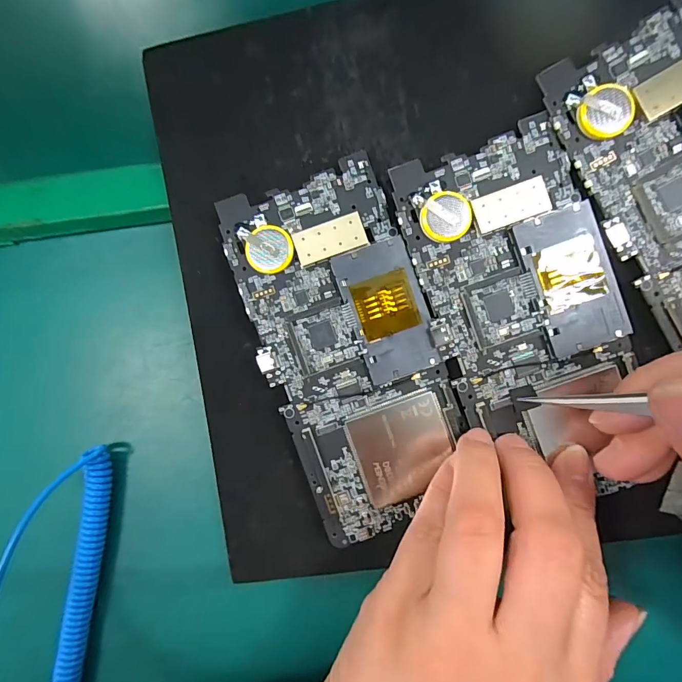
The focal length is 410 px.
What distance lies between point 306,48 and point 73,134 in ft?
0.621

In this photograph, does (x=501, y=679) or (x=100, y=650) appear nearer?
(x=501, y=679)

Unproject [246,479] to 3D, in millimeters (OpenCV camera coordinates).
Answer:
(-45, 65, 192)

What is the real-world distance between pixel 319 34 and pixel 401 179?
7.6 centimetres

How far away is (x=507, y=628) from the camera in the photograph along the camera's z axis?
0.393ft

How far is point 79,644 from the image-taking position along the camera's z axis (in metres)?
0.197

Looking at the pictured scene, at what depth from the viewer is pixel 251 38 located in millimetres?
181

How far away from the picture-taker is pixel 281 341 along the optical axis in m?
0.176

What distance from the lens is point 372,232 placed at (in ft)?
0.578

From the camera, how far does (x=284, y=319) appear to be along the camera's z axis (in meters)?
0.176

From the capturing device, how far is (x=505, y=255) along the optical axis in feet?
0.555

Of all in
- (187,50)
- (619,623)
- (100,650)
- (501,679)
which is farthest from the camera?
(100,650)

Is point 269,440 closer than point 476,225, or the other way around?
point 476,225

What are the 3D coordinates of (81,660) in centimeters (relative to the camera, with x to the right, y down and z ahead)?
(-12.6, 15.5, 19.8)

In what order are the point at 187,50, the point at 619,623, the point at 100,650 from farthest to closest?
the point at 100,650 > the point at 187,50 > the point at 619,623

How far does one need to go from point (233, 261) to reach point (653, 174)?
175mm

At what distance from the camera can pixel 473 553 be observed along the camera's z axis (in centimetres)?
12.5

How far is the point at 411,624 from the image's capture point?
131 mm

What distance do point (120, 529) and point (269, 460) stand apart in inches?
3.57

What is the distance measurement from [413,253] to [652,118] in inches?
4.13

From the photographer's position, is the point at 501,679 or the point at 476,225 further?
the point at 476,225

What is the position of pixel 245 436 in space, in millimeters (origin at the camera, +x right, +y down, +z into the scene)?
(-45, 45, 191)

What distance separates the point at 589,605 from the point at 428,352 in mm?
101
